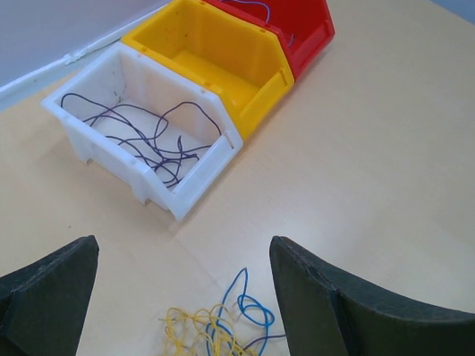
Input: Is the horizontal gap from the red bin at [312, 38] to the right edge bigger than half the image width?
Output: No
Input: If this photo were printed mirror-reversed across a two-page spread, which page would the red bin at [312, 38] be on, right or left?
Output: Left
